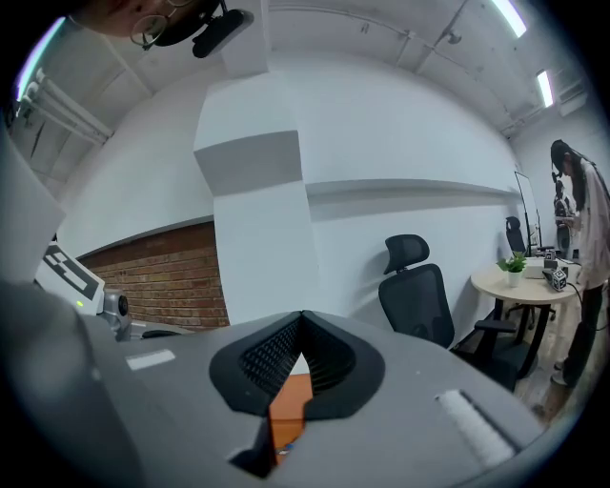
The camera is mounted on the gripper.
The Euclidean distance from the surface at (335, 151) to the surface at (415, 334) measures nine hundred fifty-five millimetres.
The surface at (218, 124) lies at roughly four hundred twenty-six millimetres from the camera.
From the surface at (270, 271) to the surface at (174, 250) it is six hundred eighty-two millimetres.
From the lens, the surface at (415, 334) is about five hundred millimetres away.
Checking the surface at (269, 115) against the surface at (174, 250), the farther from the camera turns out to be the surface at (174, 250).
The distance from the camera to the surface at (335, 151) is six hundred thirty-two millimetres.
The range from the camera to the surface at (270, 271) is five hundred fifty-four millimetres.
